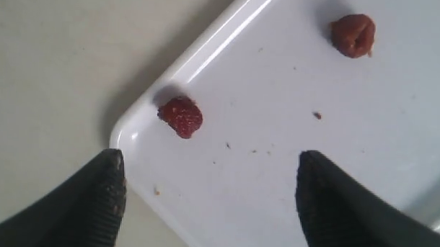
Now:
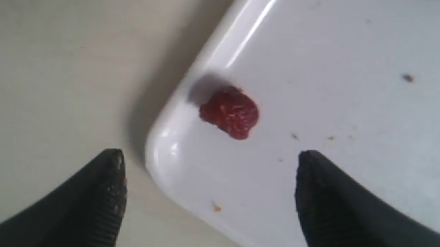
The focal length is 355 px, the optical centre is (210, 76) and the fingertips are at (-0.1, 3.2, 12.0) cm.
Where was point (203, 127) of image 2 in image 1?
[158, 124]
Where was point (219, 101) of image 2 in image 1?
[173, 104]
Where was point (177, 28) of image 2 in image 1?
[157, 46]
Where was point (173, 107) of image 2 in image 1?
[139, 105]
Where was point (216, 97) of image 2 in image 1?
[172, 101]
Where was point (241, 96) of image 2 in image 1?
[192, 105]
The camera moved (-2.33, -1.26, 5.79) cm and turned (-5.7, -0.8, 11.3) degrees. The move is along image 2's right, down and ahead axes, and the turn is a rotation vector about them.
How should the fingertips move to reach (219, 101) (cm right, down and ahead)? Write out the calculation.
Same point in image 1: (173, 104)
Lens distortion: small
Without the rotation = (173, 104) rotated by (5.7, 0.8, -11.3) degrees = (181, 75)
Disparity in x = 181 - 219 = -38 px
Pixels from centre = 181 - 210 = -29 px
Depth = (focal length × move right - pixels from centre × move ahead) / disparity = (355 × (-2.33) - (-29) × 5.79) / (-38) = (-827.15 - (-167.91)) / (-38) = -659.24 / (-38) = 17.3 cm
Right of the camera = (x - centre x) × depth / focal length = (219 - 210) × 17.3 / 355 = 0.4 cm
Down from the camera = (y - centre y) × depth / focal length = (101 - 76) × 17.3 / 355 = 1.2 cm
From the fingertips = (right, down, depth) - fingertips = (0.4, 1.2, 17.3) - (-0.1, 3.2, 12.0) = (0.5, -2.0, 5.3) cm
Between the fingers? no
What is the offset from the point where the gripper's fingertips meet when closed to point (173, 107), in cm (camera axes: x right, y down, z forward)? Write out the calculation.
Same point in image 1: (139, 105)
Lens distortion: small
Without the rotation = (139, 105) rotated by (5.7, 0.8, -11.3) degrees = (148, 83)
Disparity in x = 148 - 173 = -25 px
Pixels from centre = 148 - 210 = -62 px
Depth = (focal length × move right - pixels from centre × move ahead) / disparity = (355 × (-2.33) - (-62) × 5.79) / (-25) = (-827.15 - (-358.98)) / (-25) = -468.17 / (-25) = 18.7 cm
Right of the camera = (x - centre x) × depth / focal length = (173 - 210) × 18.7 / 355 = -1.9 cm
Down from the camera = (y - centre y) × depth / focal length = (107 - 76) × 18.7 / 355 = 1.6 cm
From the fingertips = (right, down, depth) - fingertips = (-1.9, 1.6, 18.7) - (-0.1, 3.2, 12.0) = (-1.8, -1.6, 6.7) cm
Between the fingers? no
